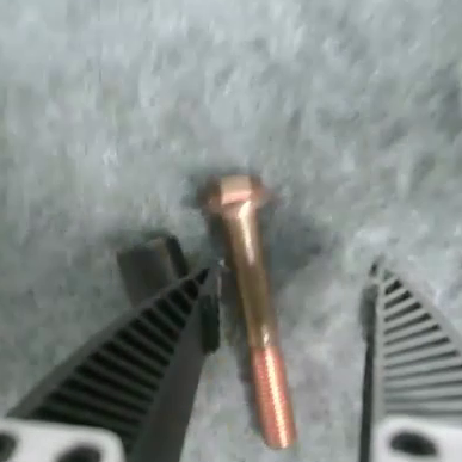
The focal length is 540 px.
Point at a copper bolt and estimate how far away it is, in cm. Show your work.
Pixel: (248, 301)
Edge pixels: (229, 175), (293, 435)
Apparent size = √((293 - 229)² + (435 - 175)²) = 268 px
True size ≈ 7.0 cm
Depth = focal length · true size / apparent size = 540 · 7.0 / 268 = 14.1 cm
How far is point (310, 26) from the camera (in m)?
0.150
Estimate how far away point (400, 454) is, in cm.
7.3
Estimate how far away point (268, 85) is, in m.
0.151
